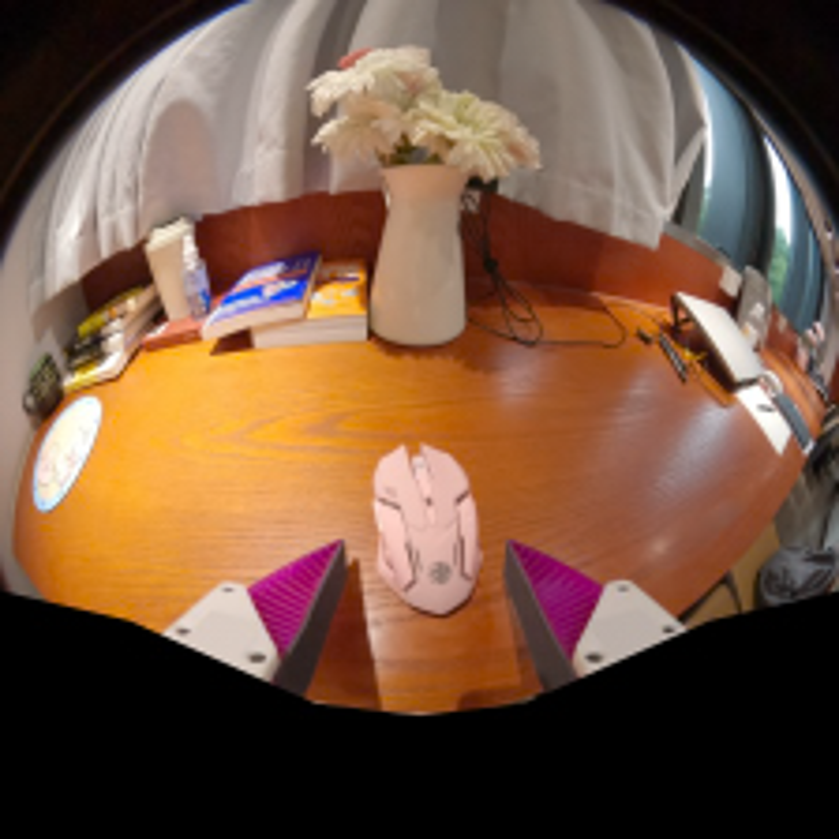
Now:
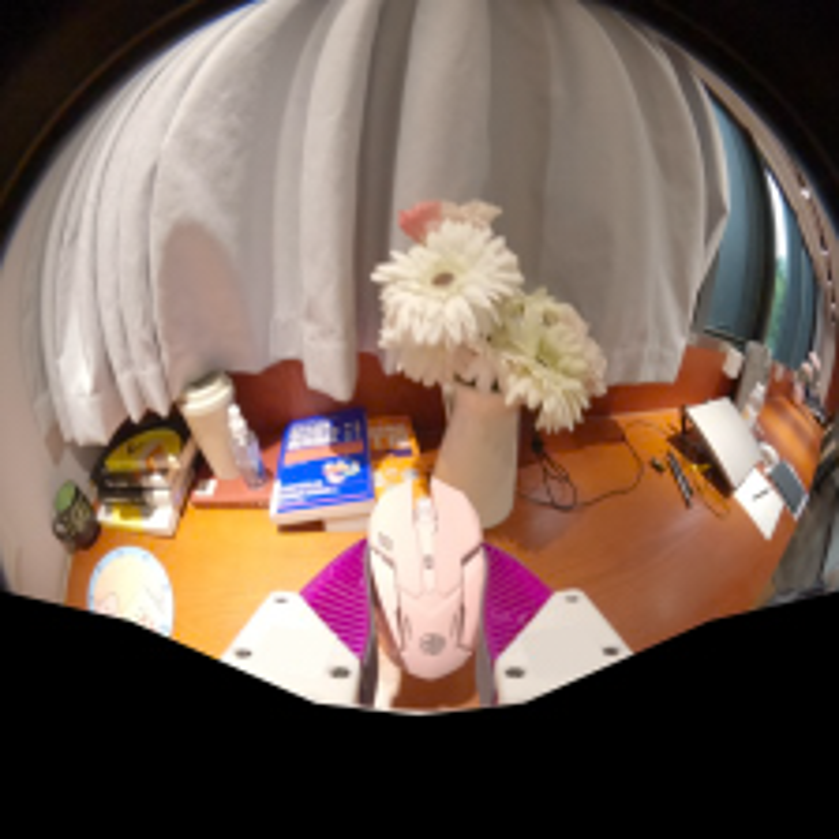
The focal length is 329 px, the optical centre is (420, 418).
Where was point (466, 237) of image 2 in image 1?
[384, 55]
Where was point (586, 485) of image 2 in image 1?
[556, 329]
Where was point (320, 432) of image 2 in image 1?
[271, 269]
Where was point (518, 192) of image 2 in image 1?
[473, 68]
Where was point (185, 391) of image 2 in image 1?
[151, 230]
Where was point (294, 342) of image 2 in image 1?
[254, 188]
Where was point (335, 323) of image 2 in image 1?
[278, 136]
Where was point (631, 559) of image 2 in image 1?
[613, 406]
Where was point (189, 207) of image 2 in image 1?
[181, 91]
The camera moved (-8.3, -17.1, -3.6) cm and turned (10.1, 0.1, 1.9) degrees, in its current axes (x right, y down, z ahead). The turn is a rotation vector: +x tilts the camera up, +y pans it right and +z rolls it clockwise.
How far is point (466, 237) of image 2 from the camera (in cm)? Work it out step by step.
In image 1: (384, 55)
Lens distortion: too large to triangulate
Depth by eye ≈ 23.7 cm
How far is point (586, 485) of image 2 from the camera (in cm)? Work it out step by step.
In image 1: (556, 329)
Lens distortion: too large to triangulate
Depth by eye ≈ 50.8 cm
